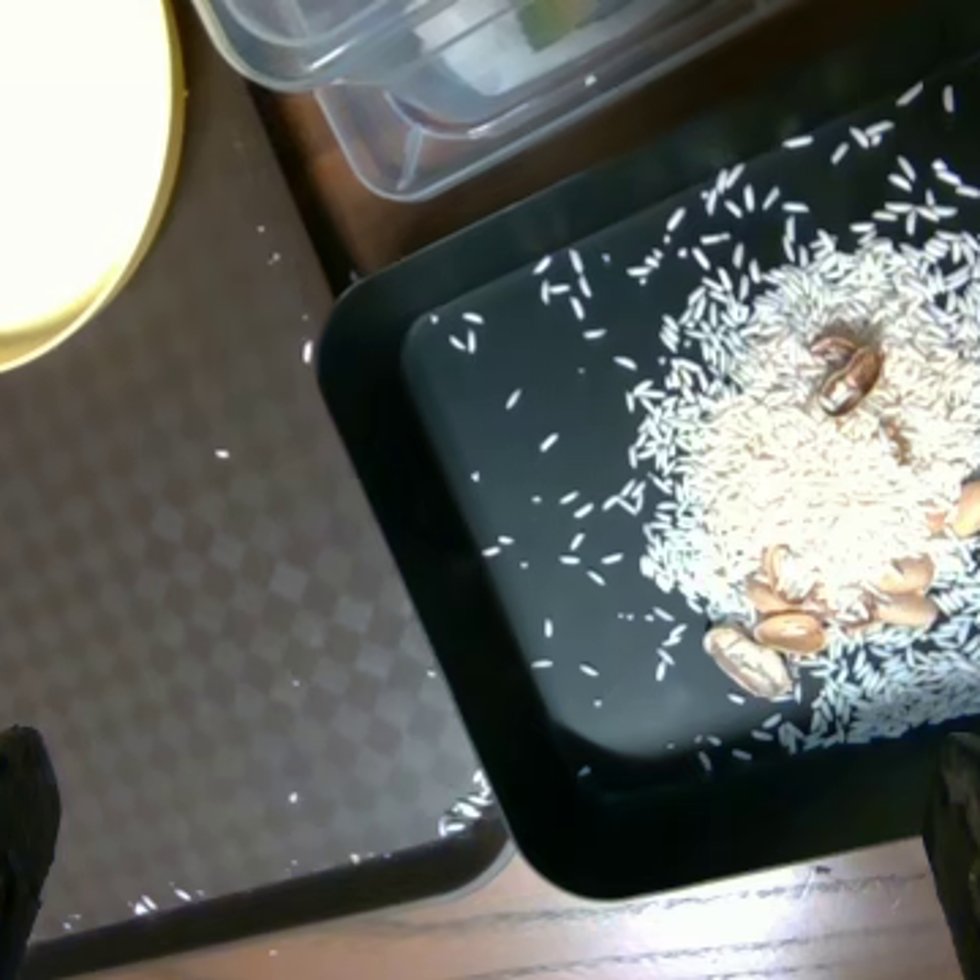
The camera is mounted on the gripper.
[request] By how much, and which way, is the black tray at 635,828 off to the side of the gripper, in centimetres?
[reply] right 4.8
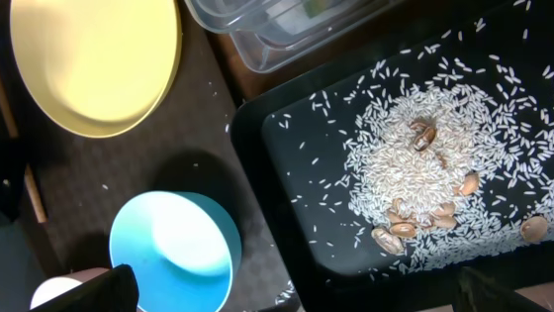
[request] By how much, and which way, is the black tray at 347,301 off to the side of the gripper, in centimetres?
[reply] right 4.8
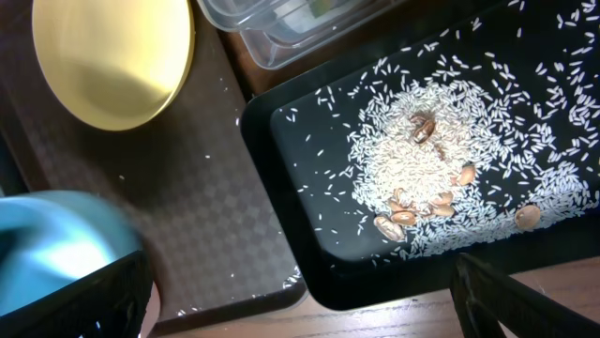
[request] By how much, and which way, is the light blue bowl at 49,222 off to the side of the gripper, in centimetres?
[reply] left 19.1
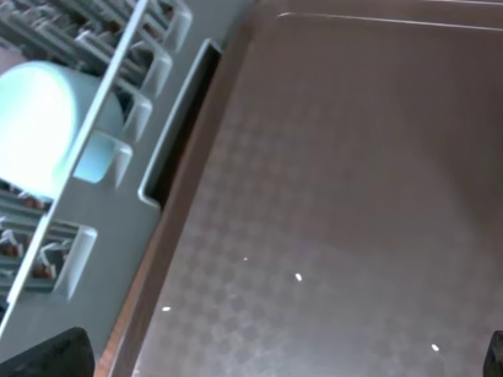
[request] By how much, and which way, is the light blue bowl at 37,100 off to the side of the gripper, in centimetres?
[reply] left 19.5
